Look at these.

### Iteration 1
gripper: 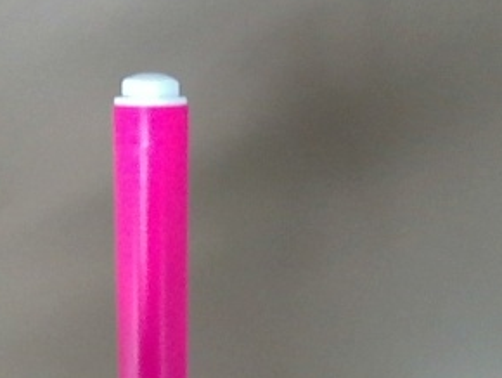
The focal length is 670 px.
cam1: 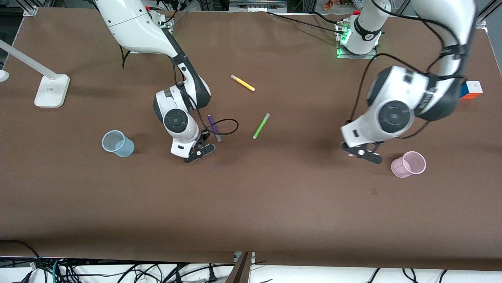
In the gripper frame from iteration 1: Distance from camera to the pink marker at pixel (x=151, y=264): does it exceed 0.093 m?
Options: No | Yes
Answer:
Yes

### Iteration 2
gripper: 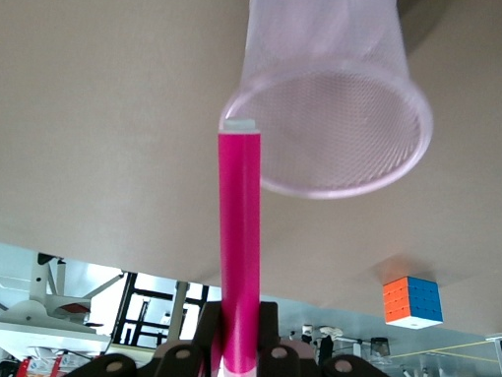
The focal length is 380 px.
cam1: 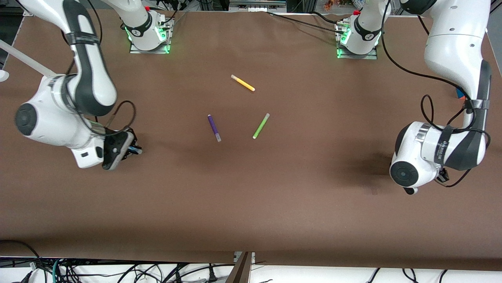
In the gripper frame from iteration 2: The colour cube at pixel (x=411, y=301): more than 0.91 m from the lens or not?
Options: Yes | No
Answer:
No
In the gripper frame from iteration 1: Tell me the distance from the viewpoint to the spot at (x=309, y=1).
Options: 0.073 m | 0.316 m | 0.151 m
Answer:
0.316 m
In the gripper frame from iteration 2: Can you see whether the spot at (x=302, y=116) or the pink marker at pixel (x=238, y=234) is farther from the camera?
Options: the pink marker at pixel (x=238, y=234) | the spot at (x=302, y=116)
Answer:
the spot at (x=302, y=116)
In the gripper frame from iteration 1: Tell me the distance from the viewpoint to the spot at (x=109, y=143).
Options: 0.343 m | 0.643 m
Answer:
0.343 m
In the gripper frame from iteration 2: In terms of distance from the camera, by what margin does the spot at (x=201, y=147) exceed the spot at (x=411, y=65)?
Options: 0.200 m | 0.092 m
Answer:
0.092 m
